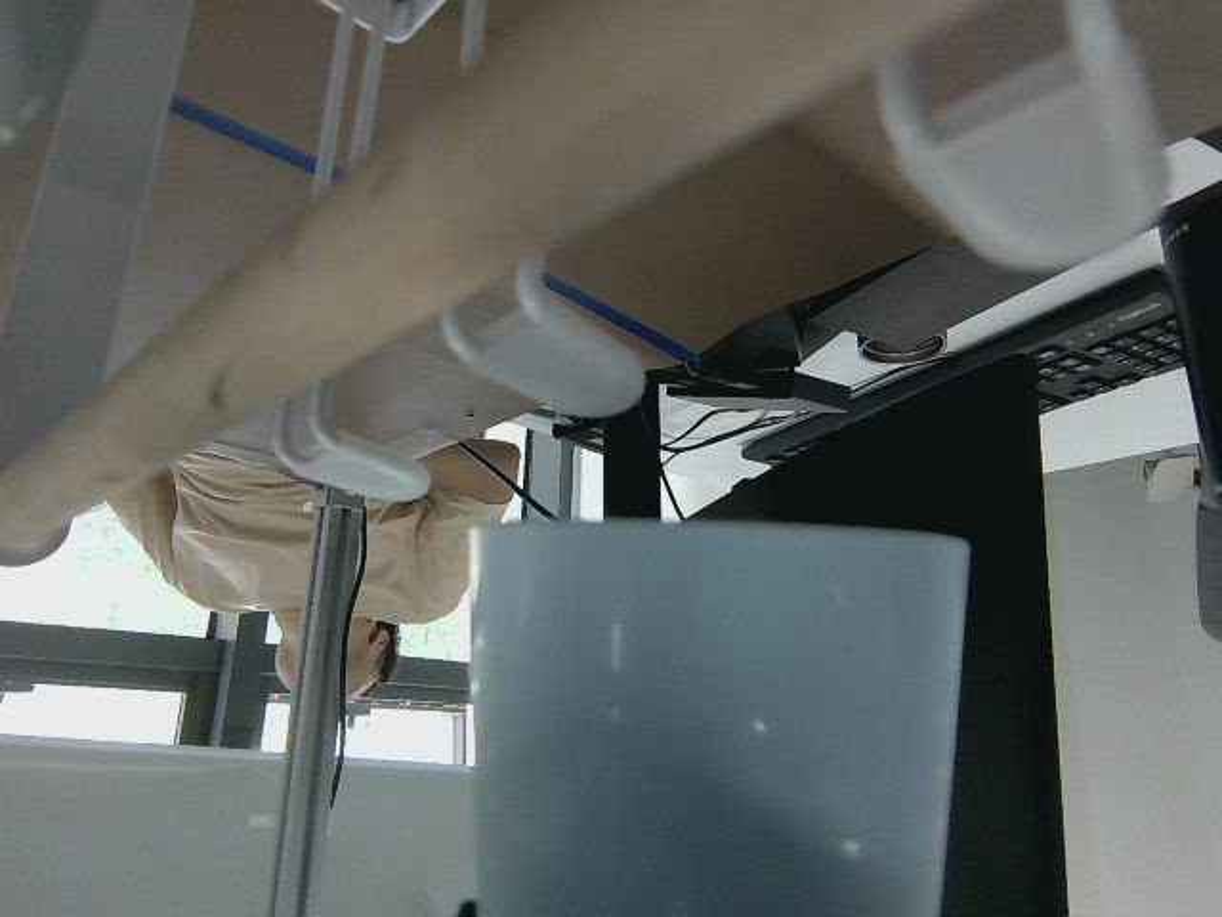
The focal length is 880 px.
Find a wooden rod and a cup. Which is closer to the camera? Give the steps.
Wooden rod: at (592, 106), depth: about 5.5 cm
Cup: at (715, 702), depth: about 10.8 cm
Depths: 5.5 < 10.8
Closer: wooden rod
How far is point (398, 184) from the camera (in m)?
0.063
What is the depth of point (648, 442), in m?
0.608
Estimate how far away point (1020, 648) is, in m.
0.366
